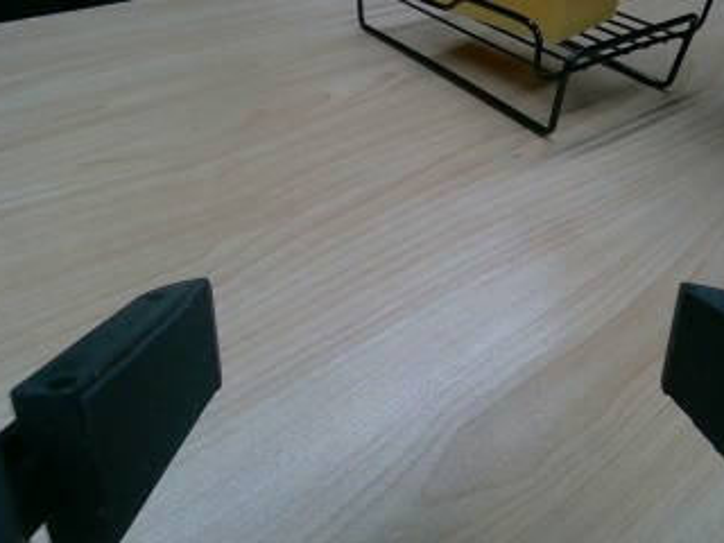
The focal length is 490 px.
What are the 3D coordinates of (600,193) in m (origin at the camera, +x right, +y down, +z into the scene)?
(0.113, -0.037, 0.225)

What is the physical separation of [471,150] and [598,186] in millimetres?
65

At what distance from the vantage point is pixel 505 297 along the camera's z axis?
184mm

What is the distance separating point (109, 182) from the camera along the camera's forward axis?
0.244m

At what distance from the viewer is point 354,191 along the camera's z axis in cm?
23.3

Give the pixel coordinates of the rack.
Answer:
[546, 69]

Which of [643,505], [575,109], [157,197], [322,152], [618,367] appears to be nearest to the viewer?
[643,505]

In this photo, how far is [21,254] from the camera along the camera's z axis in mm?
211

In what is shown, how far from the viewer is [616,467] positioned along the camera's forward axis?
13.7 centimetres

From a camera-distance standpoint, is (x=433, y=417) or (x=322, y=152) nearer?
(x=433, y=417)

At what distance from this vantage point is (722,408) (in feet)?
0.252

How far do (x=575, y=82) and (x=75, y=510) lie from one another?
33.1cm

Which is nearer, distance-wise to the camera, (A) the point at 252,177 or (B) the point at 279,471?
(B) the point at 279,471

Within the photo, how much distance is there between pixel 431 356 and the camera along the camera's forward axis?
16.8 cm

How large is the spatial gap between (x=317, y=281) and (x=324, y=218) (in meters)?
0.038

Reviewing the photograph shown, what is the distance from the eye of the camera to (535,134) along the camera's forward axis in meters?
0.262

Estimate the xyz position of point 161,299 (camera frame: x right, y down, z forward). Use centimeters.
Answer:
(-3.3, 0.5, 8.4)

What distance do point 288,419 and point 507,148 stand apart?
0.179m
